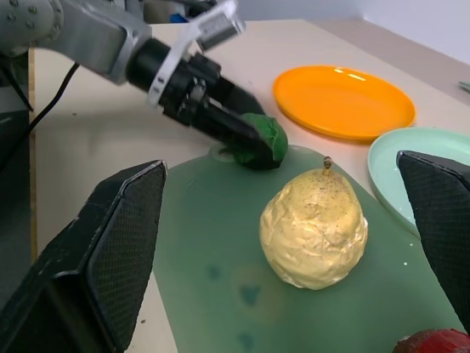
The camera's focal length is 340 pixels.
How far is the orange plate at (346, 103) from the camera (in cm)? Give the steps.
Real span ≈ 19.2 cm
Endpoints: (273, 85), (413, 120)
Apparent span = √((413 - 273)² + (120 - 85)²) = 144 px
Distance = focal length × real span / apparent span = 340 × 19.2 / 144 = 45.3 cm
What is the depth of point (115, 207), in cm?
6.7
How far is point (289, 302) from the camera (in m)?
0.234
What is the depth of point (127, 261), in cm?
7.0
